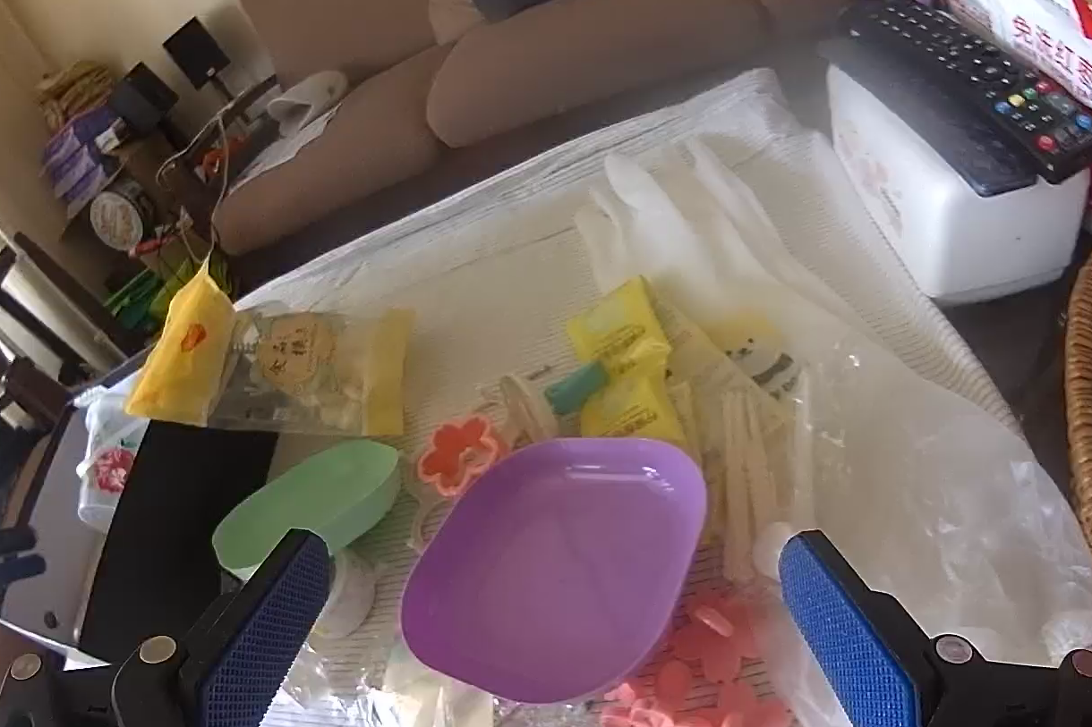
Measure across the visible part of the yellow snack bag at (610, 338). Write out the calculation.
Physical size ≈ 5.3 cm
Opposite edges: (575, 352), (657, 320)
Size in the image = √((657 - 575)² + (352 - 320)²) = 88 px
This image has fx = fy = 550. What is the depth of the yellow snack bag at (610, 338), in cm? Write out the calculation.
Distance = focal length · physical size / size in the image = 550 · 5.3 / 88 = 33.1 cm
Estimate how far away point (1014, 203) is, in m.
0.186
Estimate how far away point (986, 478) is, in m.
0.160
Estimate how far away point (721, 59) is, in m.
0.800
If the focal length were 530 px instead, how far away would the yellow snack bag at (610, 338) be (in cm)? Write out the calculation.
Distance = focal length · physical size / size in the image = 530 · 5.3 / 88 = 31.9 cm
